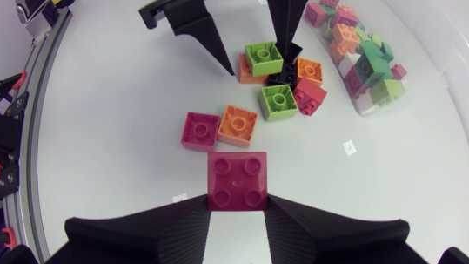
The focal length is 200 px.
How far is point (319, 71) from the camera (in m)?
0.215
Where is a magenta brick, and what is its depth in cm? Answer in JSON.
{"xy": [237, 179], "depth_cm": 9.8}
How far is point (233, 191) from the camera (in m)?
0.098
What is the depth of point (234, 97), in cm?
21.8
